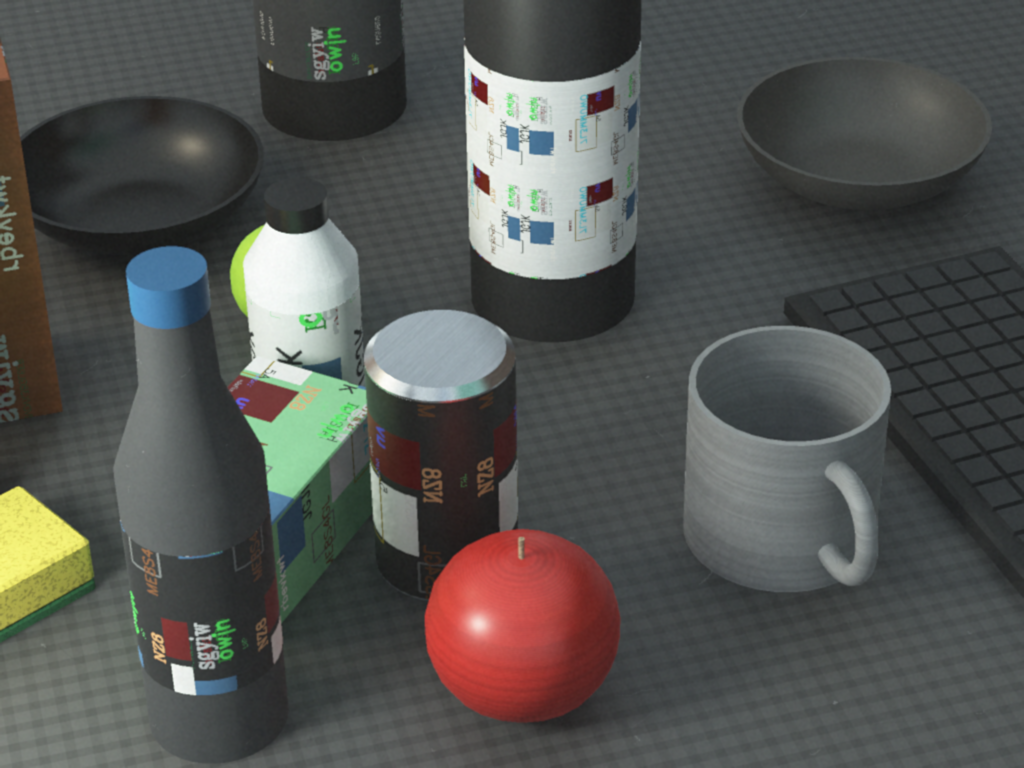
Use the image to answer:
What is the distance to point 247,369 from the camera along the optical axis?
1.13 m

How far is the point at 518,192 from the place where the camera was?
119.4 cm

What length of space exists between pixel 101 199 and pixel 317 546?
1.161ft

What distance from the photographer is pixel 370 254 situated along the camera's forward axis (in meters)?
1.31

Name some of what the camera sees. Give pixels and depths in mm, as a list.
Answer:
- mug [785, 487]: 1050 mm
- bottle [197, 529]: 927 mm

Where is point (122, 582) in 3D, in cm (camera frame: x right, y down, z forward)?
(-17.9, 9.1, 109.7)

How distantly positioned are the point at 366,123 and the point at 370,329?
0.20 m

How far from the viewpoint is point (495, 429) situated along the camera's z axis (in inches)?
40.61

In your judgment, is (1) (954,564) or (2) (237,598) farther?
(1) (954,564)

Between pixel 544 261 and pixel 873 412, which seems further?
pixel 544 261

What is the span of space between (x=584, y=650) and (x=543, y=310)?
29.2cm

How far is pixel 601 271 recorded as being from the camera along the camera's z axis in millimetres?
1227

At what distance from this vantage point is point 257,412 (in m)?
1.10

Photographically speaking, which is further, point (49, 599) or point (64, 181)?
point (64, 181)

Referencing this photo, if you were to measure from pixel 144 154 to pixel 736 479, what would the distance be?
48.3cm

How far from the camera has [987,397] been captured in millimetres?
1176

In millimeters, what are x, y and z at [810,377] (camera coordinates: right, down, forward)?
(140, -3, 1119)

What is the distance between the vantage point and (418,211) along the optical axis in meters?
1.35
